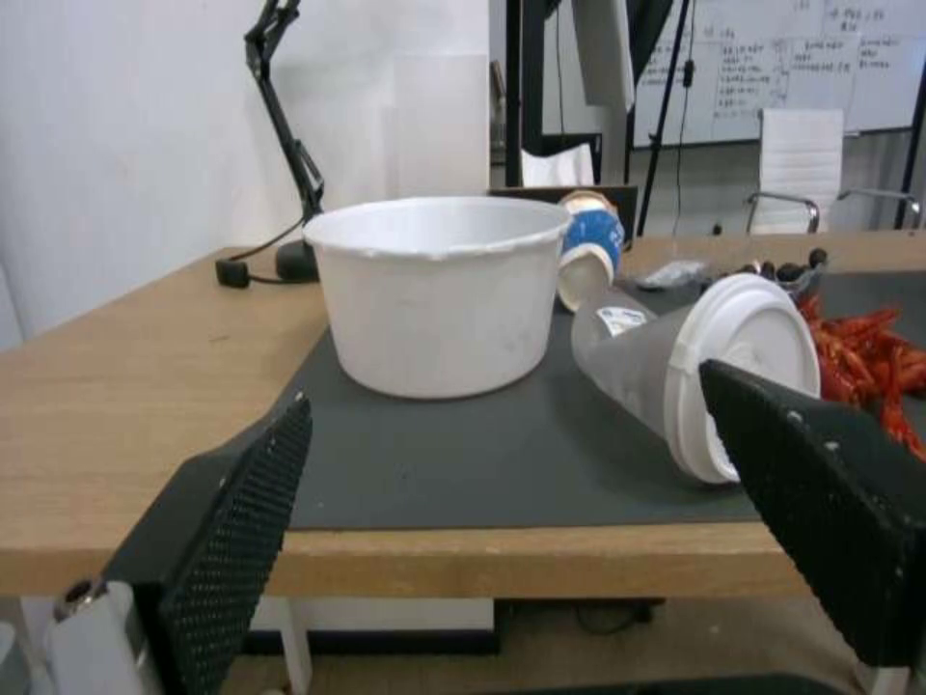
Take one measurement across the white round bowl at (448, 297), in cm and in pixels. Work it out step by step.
Physical size ≈ 17.2 cm
Endpoints: (325, 300), (553, 295)
Size in the image = √((553 − 325)² + (300 − 295)²) = 228 px
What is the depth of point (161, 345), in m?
0.458
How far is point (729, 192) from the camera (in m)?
2.690
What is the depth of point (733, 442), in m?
0.105
